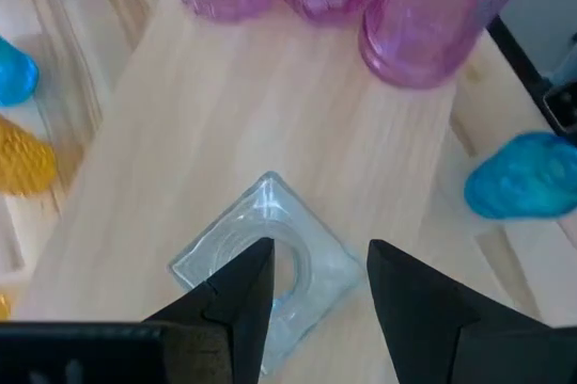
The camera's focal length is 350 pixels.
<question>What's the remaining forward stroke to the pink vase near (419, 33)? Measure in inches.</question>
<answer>Looks like 3.5 in.</answer>
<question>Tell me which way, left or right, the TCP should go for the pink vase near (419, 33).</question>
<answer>The answer is right.</answer>
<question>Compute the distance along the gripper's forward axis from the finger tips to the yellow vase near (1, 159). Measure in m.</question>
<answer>Around 0.181 m to go.</answer>
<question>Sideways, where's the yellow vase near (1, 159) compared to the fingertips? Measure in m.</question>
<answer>Just about 0.256 m to the left.</answer>
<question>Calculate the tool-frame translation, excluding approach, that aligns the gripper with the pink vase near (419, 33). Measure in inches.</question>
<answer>It's 2.0 in to the right and 2.8 in up.</answer>
